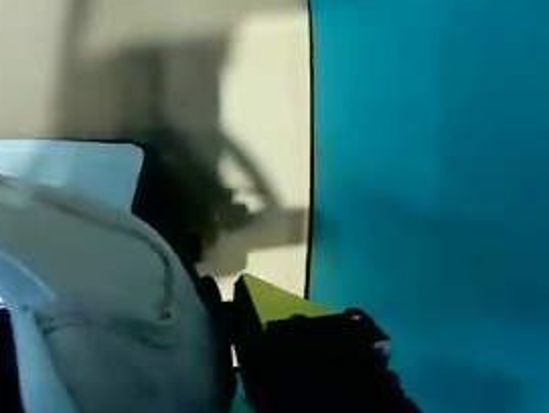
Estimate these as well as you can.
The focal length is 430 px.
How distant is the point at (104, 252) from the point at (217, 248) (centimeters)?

approx 9.2 cm

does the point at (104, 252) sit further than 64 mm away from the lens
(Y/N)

Y

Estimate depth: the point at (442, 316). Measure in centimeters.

Maybe 11.1 cm.

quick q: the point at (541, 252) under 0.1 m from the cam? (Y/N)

Y

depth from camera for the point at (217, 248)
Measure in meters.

About 0.172 m.

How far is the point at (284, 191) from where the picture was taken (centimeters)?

Depth: 17.7 cm.

